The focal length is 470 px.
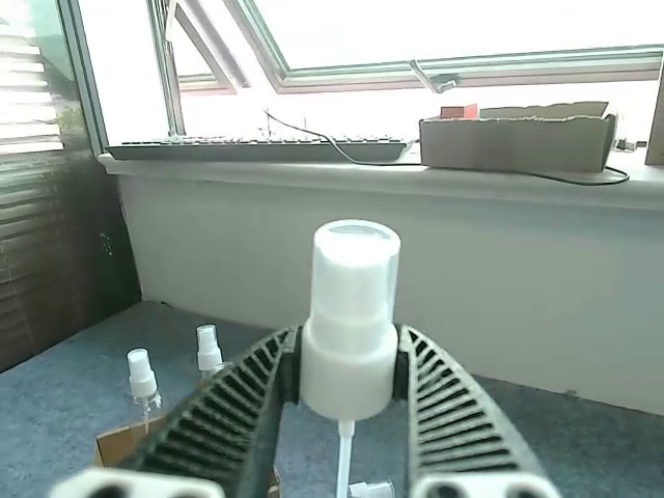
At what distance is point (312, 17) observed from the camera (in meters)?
0.953

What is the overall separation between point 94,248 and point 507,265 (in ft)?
2.155

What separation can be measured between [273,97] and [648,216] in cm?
85.1

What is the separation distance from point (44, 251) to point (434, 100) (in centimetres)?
73.2

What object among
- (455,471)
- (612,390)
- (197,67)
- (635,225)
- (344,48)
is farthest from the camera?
(197,67)

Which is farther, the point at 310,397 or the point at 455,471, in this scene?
the point at 310,397

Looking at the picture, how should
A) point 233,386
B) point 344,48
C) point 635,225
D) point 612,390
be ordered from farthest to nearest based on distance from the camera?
point 344,48, point 612,390, point 635,225, point 233,386

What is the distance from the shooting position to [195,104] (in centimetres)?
120.5

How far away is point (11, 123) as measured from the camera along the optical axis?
65.7 centimetres

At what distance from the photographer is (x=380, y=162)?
21.41 inches

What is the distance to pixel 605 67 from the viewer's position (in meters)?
0.767

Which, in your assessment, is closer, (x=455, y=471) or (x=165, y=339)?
(x=455, y=471)

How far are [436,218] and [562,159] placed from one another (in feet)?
0.521

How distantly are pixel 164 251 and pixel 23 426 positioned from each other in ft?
1.079

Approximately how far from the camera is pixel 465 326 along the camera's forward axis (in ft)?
1.914

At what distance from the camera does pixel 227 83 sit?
3.673 ft

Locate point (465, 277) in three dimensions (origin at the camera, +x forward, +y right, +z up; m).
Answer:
(0.560, 0.146, -0.033)

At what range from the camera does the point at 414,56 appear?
0.899 metres

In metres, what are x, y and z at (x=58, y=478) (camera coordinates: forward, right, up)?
(0.483, -0.295, -0.237)

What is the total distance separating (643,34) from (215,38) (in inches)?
33.74

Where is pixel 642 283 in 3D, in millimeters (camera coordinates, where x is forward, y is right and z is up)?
(474, 302, -34)

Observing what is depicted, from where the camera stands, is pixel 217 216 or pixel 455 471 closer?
pixel 455 471

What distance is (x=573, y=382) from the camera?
0.544m
